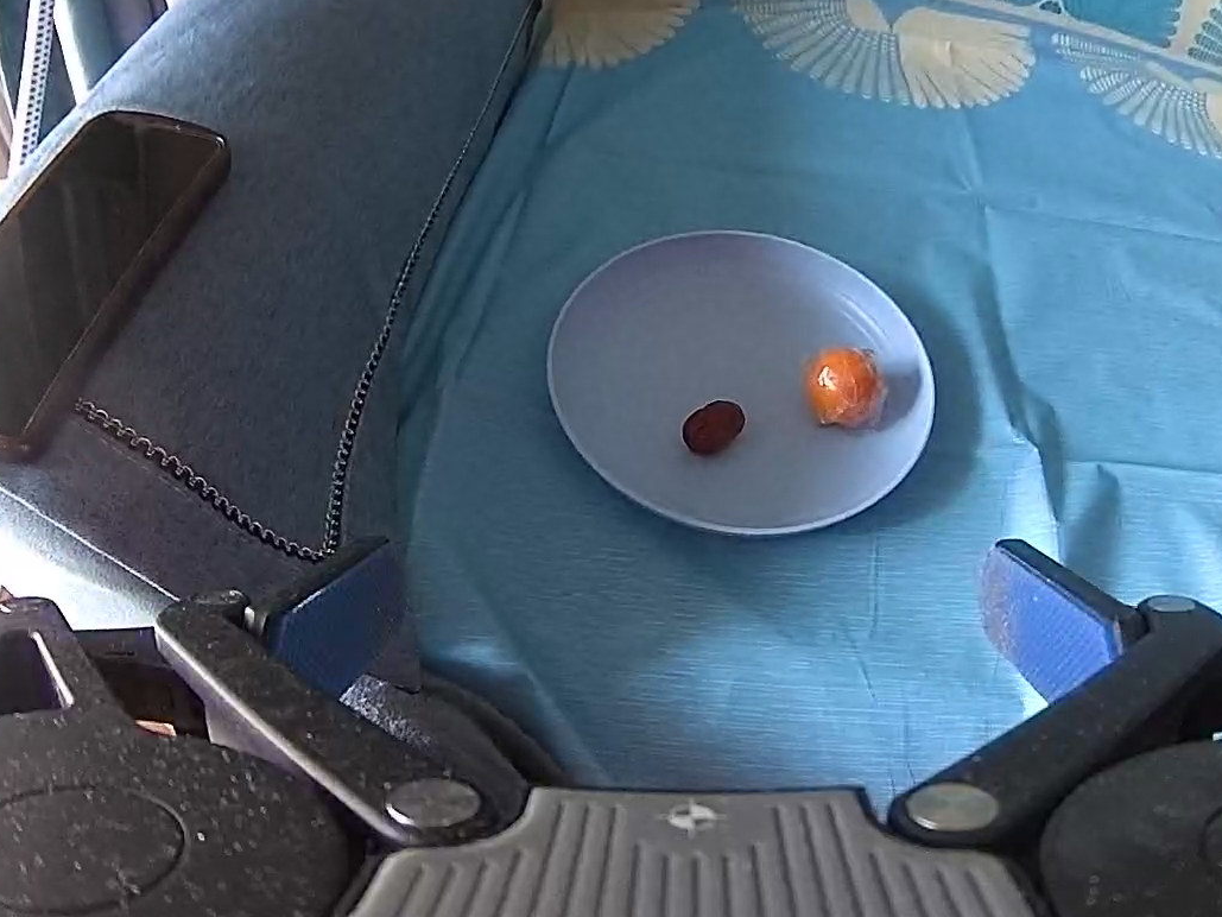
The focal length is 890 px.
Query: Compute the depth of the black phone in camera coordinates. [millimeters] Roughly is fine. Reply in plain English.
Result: Relative to the camera, the black phone sits at a depth of 260 mm.
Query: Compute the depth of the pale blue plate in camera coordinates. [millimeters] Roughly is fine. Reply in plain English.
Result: Relative to the camera, the pale blue plate sits at a depth of 489 mm.
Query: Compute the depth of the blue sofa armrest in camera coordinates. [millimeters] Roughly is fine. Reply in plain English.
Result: Relative to the camera, the blue sofa armrest sits at a depth of 359 mm.
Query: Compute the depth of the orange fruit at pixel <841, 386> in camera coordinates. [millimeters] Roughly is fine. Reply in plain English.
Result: Relative to the camera, the orange fruit at pixel <841, 386> sits at a depth of 429 mm.
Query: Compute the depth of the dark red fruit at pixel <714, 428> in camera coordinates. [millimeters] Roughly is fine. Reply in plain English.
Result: Relative to the camera, the dark red fruit at pixel <714, 428> sits at a depth of 423 mm.
